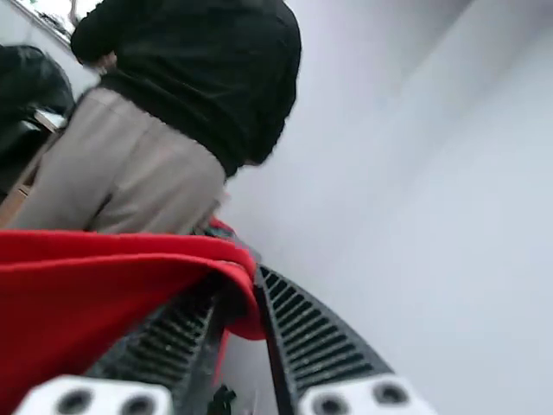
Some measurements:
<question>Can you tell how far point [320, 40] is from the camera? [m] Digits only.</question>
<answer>1.806</answer>
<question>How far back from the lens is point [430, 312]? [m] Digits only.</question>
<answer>1.058</answer>
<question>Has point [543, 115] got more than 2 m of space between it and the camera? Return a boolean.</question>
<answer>False</answer>
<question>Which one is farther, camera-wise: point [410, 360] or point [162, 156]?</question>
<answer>point [410, 360]</answer>
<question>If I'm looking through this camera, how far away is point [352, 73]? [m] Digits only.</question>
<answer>1.804</answer>
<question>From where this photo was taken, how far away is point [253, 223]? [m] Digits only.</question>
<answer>1.819</answer>
